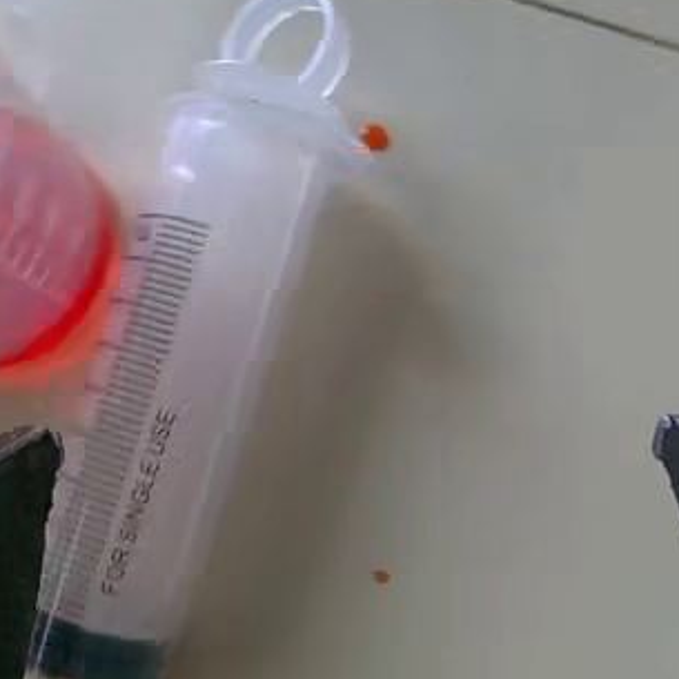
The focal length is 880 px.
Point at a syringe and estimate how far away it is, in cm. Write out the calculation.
Position in the image: (257, 141)
Edges: (97, 360), (250, 420)
Size in pixels = sqrt((250 - 97)^2 + (420 - 360)^2) = 164 px
Real size: about 3.9 cm
Distance from the camera = focal length * real size / size in pixels = 880 * 3.9 / 164 = 20.9 cm
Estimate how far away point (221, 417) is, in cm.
20.0
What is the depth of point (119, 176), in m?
0.23
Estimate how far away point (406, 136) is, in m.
0.22
